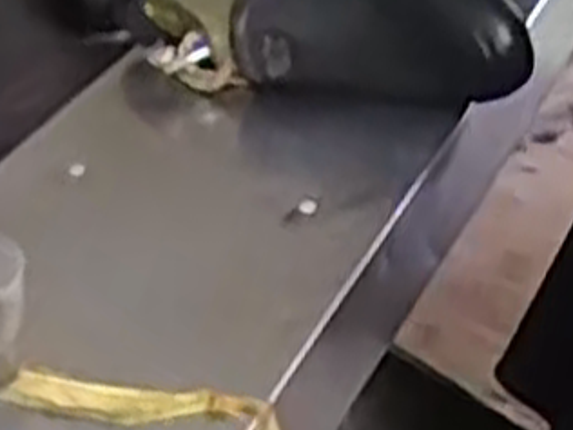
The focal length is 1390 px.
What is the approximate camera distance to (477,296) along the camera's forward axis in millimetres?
1485

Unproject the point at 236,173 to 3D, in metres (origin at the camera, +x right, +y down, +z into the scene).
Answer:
(-0.026, -0.022, 0.720)

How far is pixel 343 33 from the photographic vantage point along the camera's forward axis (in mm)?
729

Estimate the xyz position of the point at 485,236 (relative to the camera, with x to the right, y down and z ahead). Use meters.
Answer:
(0.224, 0.025, 1.564)

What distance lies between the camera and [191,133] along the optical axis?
76.8 centimetres

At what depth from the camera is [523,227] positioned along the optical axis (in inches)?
61.84

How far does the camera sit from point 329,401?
0.949 m

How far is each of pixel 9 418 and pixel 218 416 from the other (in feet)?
0.281

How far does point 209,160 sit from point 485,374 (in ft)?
2.378

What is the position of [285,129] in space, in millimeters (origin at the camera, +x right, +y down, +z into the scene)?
(0, -46, 745)

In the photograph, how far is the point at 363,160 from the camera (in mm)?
696

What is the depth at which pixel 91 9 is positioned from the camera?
0.911 meters

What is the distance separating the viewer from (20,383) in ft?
1.872

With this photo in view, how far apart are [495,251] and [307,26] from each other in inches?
33.27

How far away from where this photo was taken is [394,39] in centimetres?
71.1

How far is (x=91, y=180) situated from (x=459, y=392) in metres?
0.717

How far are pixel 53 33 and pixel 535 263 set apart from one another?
0.744m

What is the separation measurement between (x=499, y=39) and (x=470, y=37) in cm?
1.5
